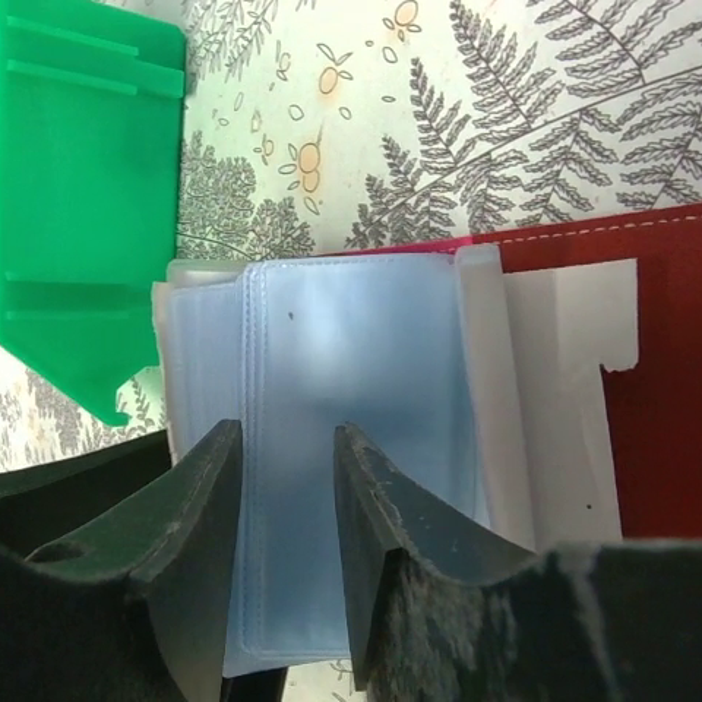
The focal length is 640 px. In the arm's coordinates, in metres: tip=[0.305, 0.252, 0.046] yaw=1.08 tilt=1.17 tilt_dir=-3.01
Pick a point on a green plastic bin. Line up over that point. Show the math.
Green plastic bin: at (63, 66)
Where the gripper would land: (304, 434)
Offset right in the picture: about -0.120 m
Offset up in the picture: about 0.124 m
Picture right, in the arm's axes = (cos(yaw), sin(yaw)) = (cos(1.08), sin(1.08)) = (0.471, 0.882)
Picture up, in the arm's axes = (-sin(yaw), cos(yaw)) = (-0.882, 0.471)
Move = offset right * picture right + offset up * picture up = -0.120 * (0.471, 0.882) + 0.124 * (-0.882, 0.471) = (-0.166, -0.047) m
Goal = tip + move = (0.305, 0.252) + (-0.166, -0.047) = (0.139, 0.205) m
Distance to move = sqrt((-0.166)^2 + (-0.047)^2) = 0.173 m
Lined up already (within 0.02 m)? 0.173 >= 0.02, so no
